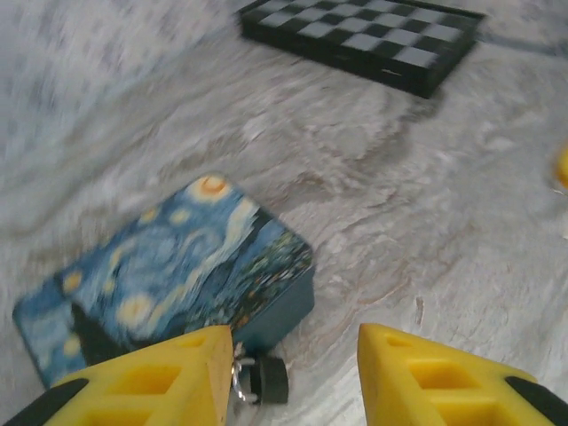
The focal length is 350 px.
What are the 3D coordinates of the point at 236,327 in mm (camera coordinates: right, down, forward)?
(-27, 69, 208)

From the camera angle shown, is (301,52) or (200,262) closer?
(200,262)

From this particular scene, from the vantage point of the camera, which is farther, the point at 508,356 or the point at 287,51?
the point at 287,51

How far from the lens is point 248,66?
54.3cm

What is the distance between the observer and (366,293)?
295mm

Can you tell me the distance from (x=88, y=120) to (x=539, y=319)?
1.837ft

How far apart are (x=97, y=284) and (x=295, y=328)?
0.492 feet

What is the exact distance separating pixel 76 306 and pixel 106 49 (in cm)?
43.7

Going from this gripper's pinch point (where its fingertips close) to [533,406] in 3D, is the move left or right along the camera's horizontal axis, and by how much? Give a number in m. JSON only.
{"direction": "right", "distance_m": 0.038}

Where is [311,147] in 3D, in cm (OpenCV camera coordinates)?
(3.5, -7.8, 41.6)

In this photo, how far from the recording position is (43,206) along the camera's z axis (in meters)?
0.384

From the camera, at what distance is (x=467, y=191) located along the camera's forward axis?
1.168 ft

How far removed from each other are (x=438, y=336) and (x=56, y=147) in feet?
1.599

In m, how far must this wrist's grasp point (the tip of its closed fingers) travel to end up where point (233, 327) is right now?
0.124

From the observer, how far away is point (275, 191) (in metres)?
0.376

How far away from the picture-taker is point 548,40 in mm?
493

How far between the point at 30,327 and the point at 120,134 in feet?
0.997

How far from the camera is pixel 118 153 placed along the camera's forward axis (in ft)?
1.423

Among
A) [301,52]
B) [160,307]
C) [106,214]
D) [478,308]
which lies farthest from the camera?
[301,52]

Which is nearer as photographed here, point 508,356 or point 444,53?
point 508,356

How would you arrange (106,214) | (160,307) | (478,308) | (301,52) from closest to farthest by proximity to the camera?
(160,307) → (478,308) → (106,214) → (301,52)

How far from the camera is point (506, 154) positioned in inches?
14.94

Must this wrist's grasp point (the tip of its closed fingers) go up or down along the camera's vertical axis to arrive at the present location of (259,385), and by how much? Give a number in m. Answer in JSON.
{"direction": "down", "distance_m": 0.081}

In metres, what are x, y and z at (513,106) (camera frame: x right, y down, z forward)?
(0.289, -0.133, 0.431)

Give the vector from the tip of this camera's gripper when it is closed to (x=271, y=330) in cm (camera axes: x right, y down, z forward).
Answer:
(-1.0, 4.8, 15.1)

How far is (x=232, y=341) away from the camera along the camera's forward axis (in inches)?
8.26

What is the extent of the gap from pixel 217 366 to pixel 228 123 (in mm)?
408
